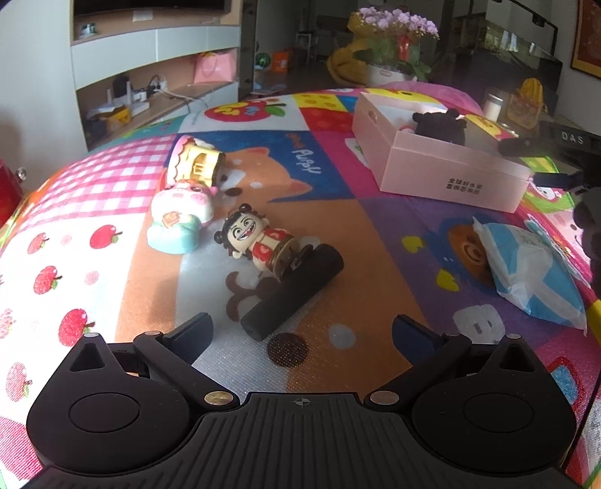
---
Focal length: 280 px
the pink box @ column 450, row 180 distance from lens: 26 centimetres
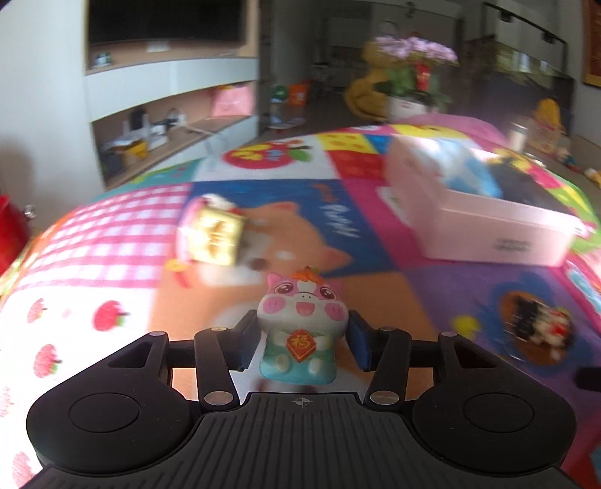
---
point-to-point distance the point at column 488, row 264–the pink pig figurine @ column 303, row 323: 22 centimetres
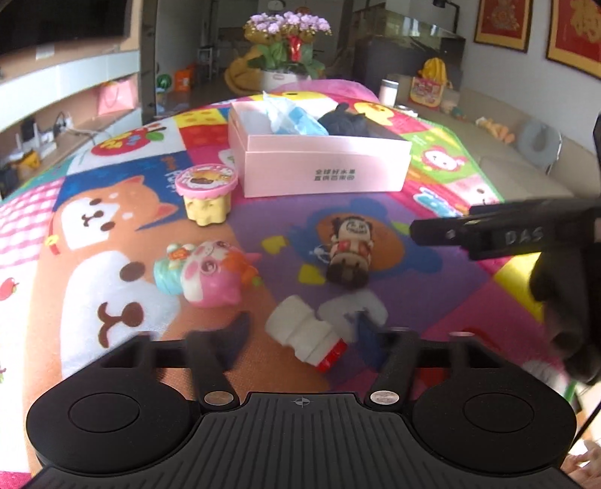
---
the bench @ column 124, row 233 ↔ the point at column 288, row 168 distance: 17 centimetres
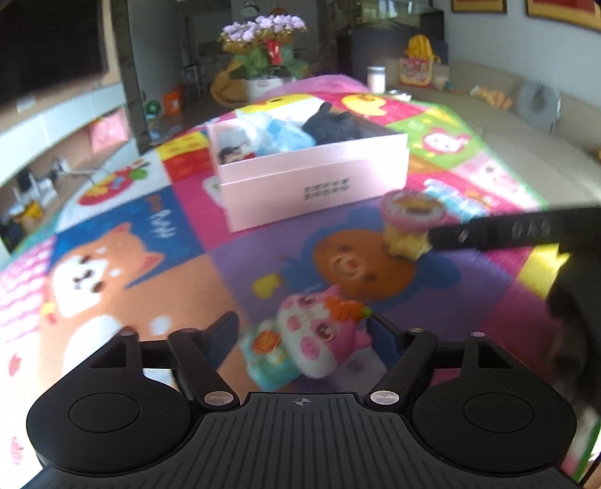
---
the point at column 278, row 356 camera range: 12 centimetres
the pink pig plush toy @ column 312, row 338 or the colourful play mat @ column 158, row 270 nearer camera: the pink pig plush toy
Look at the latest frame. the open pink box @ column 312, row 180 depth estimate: 26 centimetres
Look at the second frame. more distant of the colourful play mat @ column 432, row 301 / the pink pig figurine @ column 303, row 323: the colourful play mat
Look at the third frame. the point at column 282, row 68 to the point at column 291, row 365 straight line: 135 centimetres
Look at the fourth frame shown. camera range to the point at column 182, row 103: 385 centimetres
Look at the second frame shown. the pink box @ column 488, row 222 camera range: 21 centimetres
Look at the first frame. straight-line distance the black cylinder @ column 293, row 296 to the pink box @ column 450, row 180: 22 centimetres
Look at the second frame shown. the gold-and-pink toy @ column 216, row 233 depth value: 20 centimetres
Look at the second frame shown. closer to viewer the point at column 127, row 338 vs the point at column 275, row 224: the point at column 127, row 338
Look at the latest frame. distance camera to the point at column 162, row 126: 289 centimetres
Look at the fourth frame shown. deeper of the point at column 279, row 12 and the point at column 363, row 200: the point at column 279, row 12
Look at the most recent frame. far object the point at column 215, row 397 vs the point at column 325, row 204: the point at column 325, row 204
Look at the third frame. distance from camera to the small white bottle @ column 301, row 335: 13 centimetres
